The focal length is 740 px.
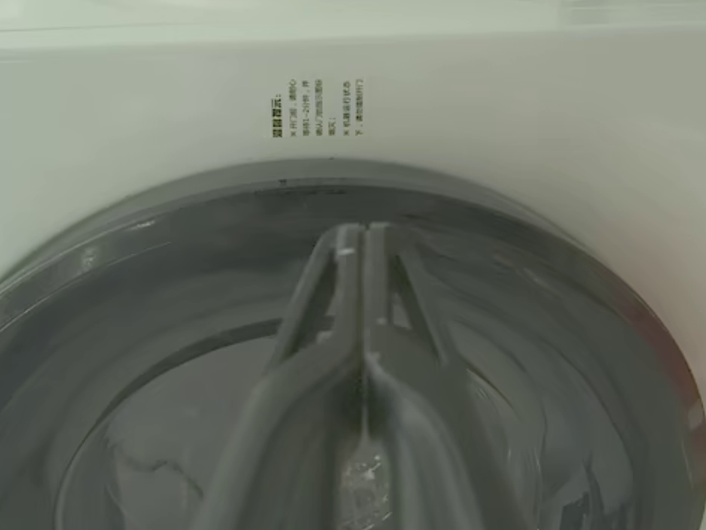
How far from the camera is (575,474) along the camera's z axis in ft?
1.542

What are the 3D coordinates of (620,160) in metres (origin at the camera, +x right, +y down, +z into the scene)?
(0.145, -0.057, 0.392)

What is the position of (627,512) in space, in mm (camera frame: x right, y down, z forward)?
(181, 163, 484)

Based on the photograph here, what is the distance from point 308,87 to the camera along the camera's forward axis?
1.150 feet

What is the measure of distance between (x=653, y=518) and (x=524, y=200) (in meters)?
0.249

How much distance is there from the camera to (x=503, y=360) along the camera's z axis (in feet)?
1.356

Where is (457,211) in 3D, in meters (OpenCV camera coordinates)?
(0.051, -0.026, 0.357)

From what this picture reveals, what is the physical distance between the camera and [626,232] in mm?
412

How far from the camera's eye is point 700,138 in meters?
0.397

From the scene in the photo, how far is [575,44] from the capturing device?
0.362 meters

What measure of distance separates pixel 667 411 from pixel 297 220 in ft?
0.858

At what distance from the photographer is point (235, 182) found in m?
0.345

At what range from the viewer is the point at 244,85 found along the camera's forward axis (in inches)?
13.67

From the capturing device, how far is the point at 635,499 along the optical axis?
477mm
